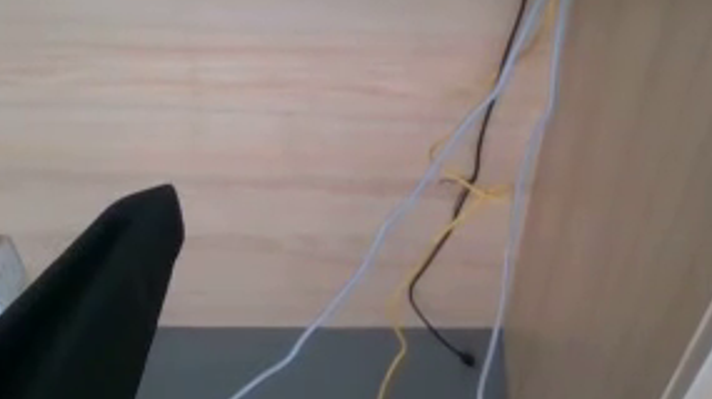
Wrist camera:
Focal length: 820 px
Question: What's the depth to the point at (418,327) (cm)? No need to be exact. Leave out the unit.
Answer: 127

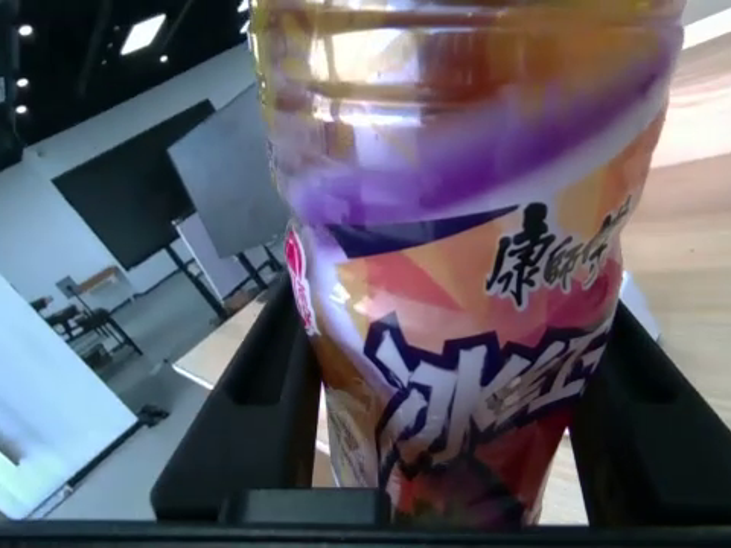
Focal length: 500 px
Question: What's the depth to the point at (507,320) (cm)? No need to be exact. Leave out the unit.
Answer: 7

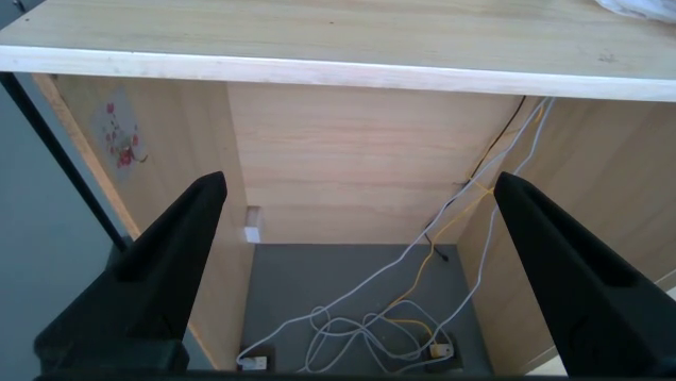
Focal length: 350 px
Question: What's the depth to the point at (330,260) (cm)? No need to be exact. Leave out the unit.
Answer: 121

